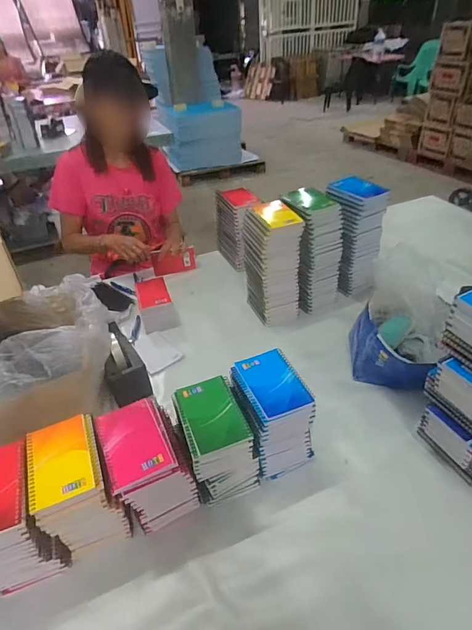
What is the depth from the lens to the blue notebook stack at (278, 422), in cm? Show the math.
Edge pixels: (259, 354), (297, 468)
Actual size across the view ~ 20.7 cm
Size in pixels = sqrt((297 - 259)**2 + (468 - 354)**2) = 120 px
Focal length ~ 400 px
Distance = focal length * actual size / size in pixels = 400 * 20.7 / 120 = 69.0 cm
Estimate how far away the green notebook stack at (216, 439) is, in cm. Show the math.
Edge pixels: (201, 381), (236, 496)
Actual size across the view ~ 19.6 cm
Size in pixels = sqrt((236 - 201)**2 + (496 - 381)**2) = 120 px
Distance = focal length * actual size / size in pixels = 400 * 19.6 / 120 = 65.3 cm
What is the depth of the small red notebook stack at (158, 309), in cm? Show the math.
Edge pixels: (149, 278), (164, 331)
Actual size across the view ~ 14.4 cm
Size in pixels = sqrt((164 - 149)**2 + (331 - 278)**2) = 55 px
Distance = focal length * actual size / size in pixels = 400 * 14.4 / 55 = 104.7 cm
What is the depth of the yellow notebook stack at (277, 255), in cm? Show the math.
Edge pixels: (273, 200), (273, 325)
Actual size across the view ~ 31.3 cm
Size in pixels = 325 - 200 = 125 px
Distance = focal length * actual size / size in pixels = 400 * 31.3 / 125 = 100.2 cm
